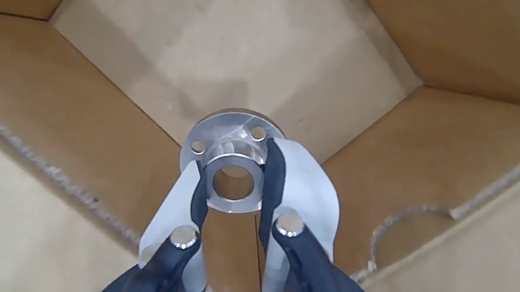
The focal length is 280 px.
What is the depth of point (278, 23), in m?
0.249
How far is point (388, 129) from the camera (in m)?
0.252
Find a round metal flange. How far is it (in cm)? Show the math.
Pixel: (230, 137)
Endpoints: (210, 207), (244, 110)
Size in pixels = √((244 - 210)² + (207 - 110)²) = 103 px
Physical size ≈ 4.8 cm
Distance = focal length × physical size / size in pixels = 280 × 4.8 / 103 = 13.0 cm
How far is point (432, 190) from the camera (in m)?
0.171
